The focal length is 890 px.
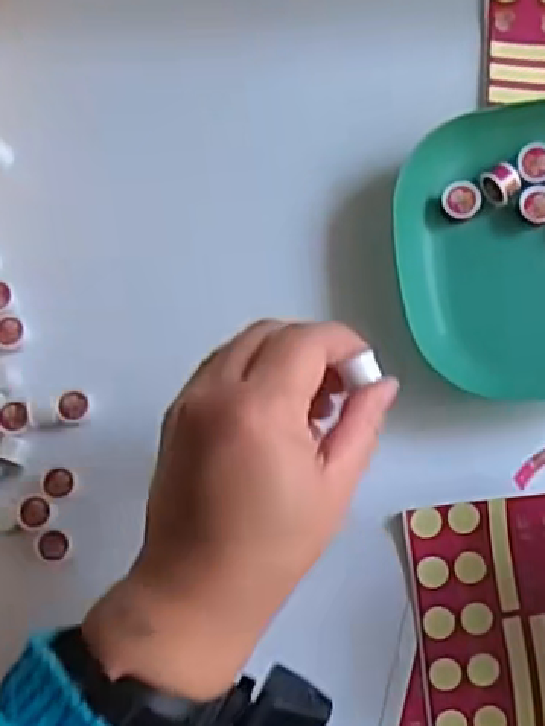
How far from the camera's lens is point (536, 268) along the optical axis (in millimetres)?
420

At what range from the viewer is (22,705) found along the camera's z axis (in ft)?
0.956

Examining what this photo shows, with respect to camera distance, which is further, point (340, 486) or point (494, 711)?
point (494, 711)

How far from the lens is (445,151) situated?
426 mm

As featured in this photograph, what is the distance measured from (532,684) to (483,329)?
16.3cm

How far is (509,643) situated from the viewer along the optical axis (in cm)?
37.3

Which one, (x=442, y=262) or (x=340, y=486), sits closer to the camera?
(x=340, y=486)

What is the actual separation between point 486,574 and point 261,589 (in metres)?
0.129

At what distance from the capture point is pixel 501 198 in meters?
0.424

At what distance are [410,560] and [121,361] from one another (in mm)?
167

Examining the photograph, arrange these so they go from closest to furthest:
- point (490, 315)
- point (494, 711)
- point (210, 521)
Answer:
point (210, 521) → point (494, 711) → point (490, 315)

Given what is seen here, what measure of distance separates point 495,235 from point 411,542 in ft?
0.494

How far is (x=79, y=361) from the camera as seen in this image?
0.441 m

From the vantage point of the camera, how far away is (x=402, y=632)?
0.386 m

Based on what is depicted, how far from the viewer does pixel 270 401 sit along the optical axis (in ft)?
0.989

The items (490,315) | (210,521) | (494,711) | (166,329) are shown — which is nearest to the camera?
(210,521)

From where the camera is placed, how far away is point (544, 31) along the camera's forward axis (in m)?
0.451

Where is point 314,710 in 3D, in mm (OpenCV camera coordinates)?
(15, 125, 309)

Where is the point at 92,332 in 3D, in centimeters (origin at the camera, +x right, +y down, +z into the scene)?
(-8.6, -1.3, 45.0)

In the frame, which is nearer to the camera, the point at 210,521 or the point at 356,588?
the point at 210,521

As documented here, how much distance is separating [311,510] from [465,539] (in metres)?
0.116

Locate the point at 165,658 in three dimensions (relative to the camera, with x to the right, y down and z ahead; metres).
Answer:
(-0.036, 0.098, 0.291)

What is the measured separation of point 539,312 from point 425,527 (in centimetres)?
11.4
